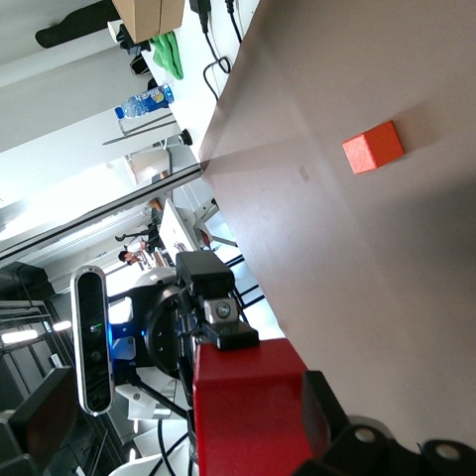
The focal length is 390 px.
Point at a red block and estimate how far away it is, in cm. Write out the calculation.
Pixel: (375, 148)
Edge pixels: (366, 132), (381, 165)
Size in the image = √((381 − 366)² + (165 − 132)²) = 36 px
Physical size ≈ 4.7 cm
Distance = focal length × physical size ÷ size in the image = 390 × 4.7 ÷ 36 = 50.9 cm
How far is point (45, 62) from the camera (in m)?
2.434
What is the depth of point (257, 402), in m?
0.179
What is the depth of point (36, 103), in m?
2.450
